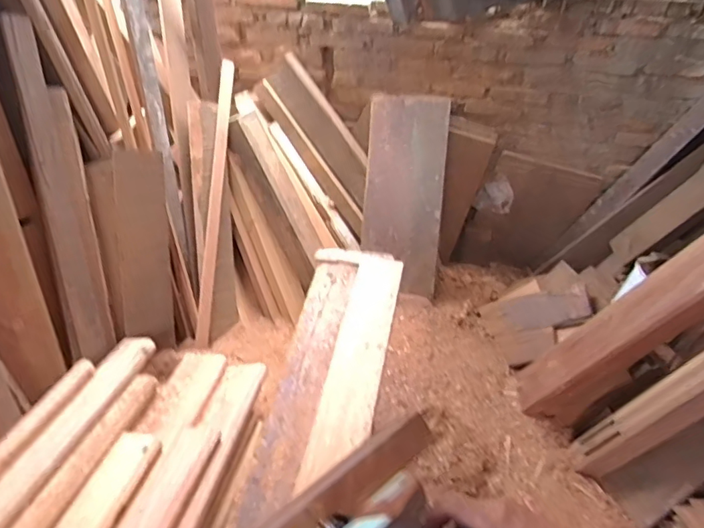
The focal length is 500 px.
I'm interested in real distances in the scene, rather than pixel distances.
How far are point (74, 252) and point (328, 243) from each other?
32.75 inches

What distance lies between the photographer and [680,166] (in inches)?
61.79

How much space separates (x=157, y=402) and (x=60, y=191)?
515 millimetres

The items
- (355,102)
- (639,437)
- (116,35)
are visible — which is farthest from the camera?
(355,102)

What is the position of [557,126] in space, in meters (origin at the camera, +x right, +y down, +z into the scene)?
(0.714, -0.479, 1.684)

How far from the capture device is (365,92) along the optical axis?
5.762 feet

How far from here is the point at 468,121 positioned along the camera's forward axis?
68.30 inches

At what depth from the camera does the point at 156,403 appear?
3.797ft

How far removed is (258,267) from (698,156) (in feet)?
4.704

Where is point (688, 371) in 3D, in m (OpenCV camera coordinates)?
(0.852, 0.267, 1.261)

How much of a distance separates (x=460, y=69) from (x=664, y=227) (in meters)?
0.831

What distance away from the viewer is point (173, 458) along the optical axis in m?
1.018

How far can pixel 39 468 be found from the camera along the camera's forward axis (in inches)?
38.29

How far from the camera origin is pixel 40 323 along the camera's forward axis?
43.56 inches

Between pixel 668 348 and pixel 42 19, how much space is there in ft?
5.847

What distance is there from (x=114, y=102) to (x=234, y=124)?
34.7cm

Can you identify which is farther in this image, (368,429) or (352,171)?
(352,171)

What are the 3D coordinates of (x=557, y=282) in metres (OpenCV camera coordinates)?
(0.729, 0.062, 1.758)

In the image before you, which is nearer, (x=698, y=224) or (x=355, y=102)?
(x=698, y=224)

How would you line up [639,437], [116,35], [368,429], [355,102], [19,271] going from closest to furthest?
[368,429], [19,271], [116,35], [639,437], [355,102]

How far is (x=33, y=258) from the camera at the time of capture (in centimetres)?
110.8

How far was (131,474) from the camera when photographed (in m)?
0.979

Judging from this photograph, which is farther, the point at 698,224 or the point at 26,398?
the point at 698,224
